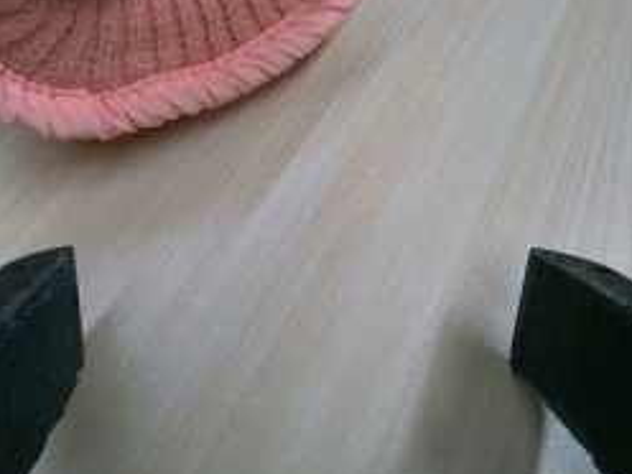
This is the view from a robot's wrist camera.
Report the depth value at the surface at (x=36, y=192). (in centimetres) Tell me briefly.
Roughly 11.4 cm from the viewpoint.
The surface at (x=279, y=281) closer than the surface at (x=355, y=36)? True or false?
True
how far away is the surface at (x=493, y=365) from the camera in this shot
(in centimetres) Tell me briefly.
Maybe 10.8 cm.
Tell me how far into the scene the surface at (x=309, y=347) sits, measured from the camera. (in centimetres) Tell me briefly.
Approximately 10.6 cm.
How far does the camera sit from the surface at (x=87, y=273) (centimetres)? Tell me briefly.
That's 10.7 cm.
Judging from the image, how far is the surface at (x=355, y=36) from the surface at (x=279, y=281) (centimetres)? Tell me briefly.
7.3 cm or so.
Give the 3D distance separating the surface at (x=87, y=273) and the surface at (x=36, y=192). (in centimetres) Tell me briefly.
Straight line: 2.4 cm.
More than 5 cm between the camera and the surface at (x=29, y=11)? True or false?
True
